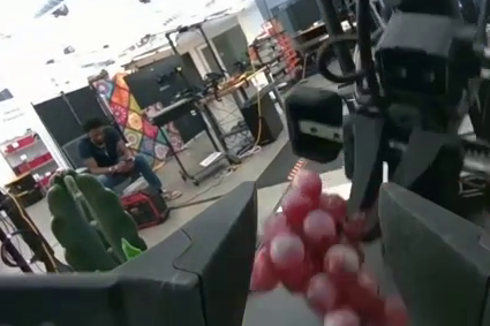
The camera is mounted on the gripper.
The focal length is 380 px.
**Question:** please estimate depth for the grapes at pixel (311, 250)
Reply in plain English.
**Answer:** The range from the camera to the grapes at pixel (311, 250) is 19.1 centimetres.

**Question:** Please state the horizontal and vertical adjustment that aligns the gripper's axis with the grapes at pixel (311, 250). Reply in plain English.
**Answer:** The sideways and vertical offset from the gripper's axis to the grapes at pixel (311, 250) is 0.3 centimetres to the right and 6.7 centimetres down.

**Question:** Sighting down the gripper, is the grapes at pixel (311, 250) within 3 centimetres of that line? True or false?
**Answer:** False

